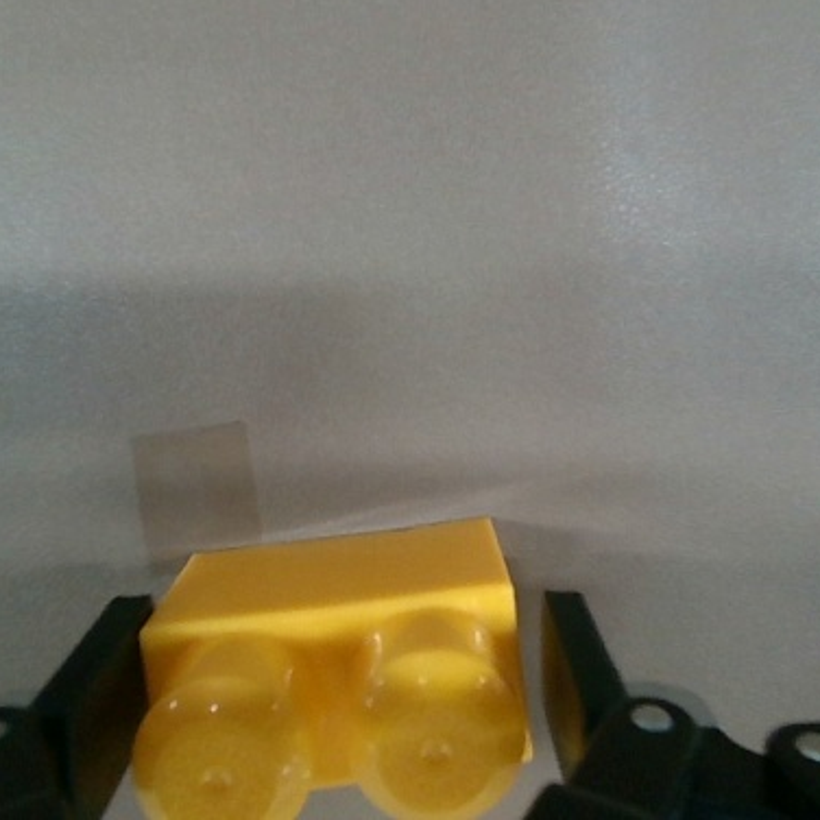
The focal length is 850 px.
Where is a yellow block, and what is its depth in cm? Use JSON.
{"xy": [332, 661], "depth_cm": 14.0}
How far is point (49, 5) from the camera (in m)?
0.171
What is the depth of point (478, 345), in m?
0.175
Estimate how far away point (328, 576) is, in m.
0.154
